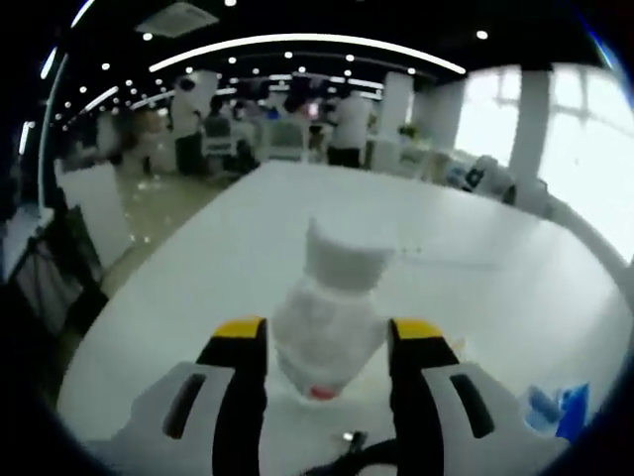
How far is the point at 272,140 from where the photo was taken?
2.01 m

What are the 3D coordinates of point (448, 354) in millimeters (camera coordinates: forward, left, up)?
(65, -51, -50)

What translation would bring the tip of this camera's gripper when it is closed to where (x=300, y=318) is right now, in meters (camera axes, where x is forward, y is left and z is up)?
(-0.043, 0.007, 0.015)

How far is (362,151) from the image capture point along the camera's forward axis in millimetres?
2455

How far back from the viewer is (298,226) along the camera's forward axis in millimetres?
414

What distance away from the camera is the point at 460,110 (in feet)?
10.29

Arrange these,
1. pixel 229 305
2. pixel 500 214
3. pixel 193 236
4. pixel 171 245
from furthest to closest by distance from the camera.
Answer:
pixel 500 214, pixel 193 236, pixel 171 245, pixel 229 305

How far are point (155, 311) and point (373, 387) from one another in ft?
0.89

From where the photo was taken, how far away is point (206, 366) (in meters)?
0.06

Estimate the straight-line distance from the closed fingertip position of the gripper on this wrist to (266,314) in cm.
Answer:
13.1

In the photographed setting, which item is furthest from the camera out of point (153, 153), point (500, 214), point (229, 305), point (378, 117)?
point (378, 117)

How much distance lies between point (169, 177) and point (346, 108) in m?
3.14

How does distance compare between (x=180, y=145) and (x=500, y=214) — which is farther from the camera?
(x=180, y=145)

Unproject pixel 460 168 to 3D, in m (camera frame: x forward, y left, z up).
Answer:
(2.282, -1.796, 0.858)

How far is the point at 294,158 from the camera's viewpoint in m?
2.06

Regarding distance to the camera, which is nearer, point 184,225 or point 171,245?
point 171,245

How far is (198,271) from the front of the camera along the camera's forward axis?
27.1 cm

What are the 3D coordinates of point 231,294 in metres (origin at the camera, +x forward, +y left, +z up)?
(0.247, 0.121, -0.079)

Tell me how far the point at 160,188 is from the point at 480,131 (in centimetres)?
541.1

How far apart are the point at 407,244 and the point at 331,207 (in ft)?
0.66

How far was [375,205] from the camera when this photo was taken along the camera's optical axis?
0.55 metres

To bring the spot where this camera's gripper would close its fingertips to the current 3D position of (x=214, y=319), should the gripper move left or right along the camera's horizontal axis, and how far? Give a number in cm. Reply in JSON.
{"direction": "left", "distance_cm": 12.7}

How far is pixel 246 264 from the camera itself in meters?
0.30

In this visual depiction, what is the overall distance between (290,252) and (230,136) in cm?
250.5

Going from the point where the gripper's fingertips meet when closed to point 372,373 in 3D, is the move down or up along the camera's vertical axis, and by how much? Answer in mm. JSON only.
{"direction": "down", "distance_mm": 92}

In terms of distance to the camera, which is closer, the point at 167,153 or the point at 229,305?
the point at 229,305

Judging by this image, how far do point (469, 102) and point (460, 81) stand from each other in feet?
2.27
